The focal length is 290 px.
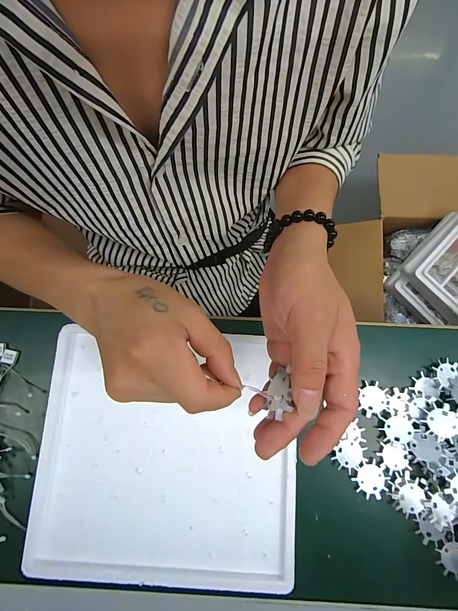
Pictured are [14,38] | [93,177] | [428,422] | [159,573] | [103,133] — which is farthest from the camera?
[428,422]

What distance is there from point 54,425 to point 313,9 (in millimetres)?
424

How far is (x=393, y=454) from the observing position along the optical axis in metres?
0.325

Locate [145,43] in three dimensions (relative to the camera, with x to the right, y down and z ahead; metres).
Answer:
(-0.051, -0.159, 0.176)

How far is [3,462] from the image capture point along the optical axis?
1.076 ft

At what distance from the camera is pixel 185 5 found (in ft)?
0.497

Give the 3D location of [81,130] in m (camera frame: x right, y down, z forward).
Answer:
(-0.108, -0.127, 0.211)

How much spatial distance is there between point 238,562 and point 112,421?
0.644 ft

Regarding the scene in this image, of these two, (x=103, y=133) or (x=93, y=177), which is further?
(x=93, y=177)

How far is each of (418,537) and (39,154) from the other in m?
0.515

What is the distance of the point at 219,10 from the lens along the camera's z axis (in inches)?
6.28

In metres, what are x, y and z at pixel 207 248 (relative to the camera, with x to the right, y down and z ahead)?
(-0.028, -0.074, 0.374)

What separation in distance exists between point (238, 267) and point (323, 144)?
260mm

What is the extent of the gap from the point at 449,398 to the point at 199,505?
0.995 feet

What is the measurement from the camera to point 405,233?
0.817 meters

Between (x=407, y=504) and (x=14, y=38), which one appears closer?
(x=14, y=38)

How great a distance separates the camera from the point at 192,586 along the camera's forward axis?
0.287 metres

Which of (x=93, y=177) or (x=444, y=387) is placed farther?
(x=444, y=387)

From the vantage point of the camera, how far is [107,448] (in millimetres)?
318

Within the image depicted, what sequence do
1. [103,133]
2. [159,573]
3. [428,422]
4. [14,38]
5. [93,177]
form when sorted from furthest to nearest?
[428,422], [159,573], [93,177], [103,133], [14,38]

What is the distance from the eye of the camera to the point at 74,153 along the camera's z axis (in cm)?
22.4

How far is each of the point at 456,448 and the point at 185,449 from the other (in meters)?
0.293

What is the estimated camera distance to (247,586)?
0.944 ft
